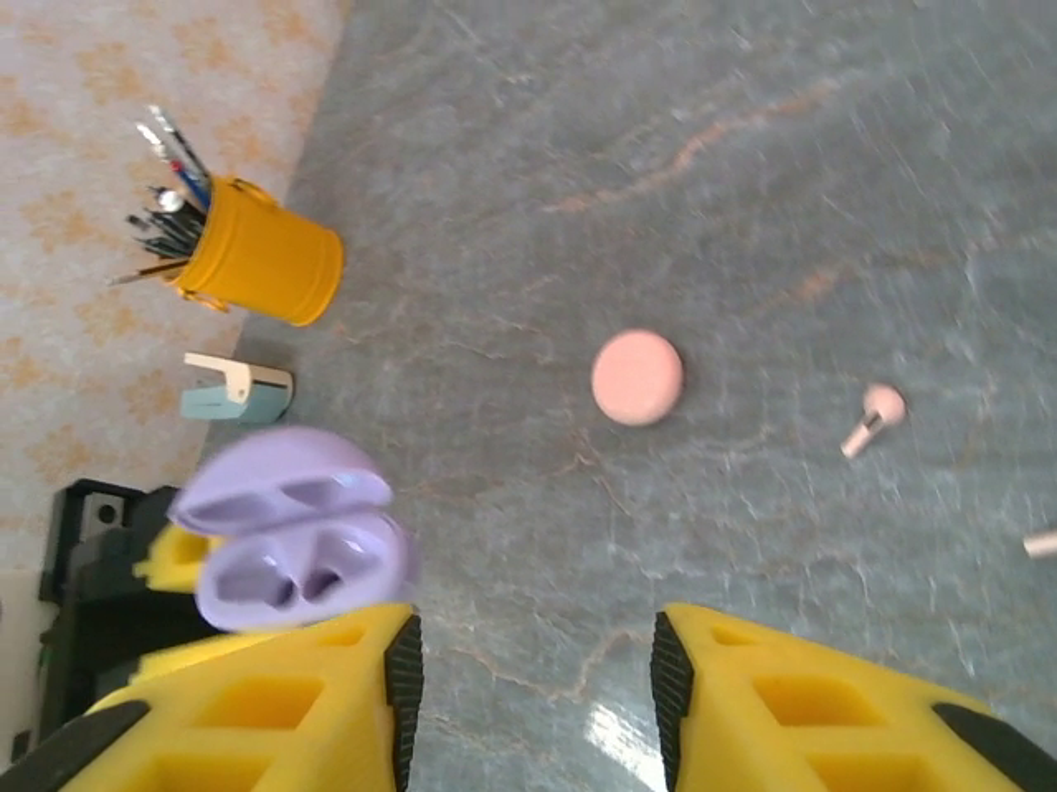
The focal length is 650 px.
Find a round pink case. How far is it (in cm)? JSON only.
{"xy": [636, 377], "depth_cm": 32.8}
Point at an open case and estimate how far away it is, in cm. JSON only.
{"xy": [299, 553], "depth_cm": 14.4}
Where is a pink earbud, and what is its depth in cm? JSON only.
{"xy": [874, 414], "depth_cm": 26.2}
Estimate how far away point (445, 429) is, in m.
0.436
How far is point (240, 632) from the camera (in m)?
0.149
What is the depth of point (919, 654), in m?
0.246
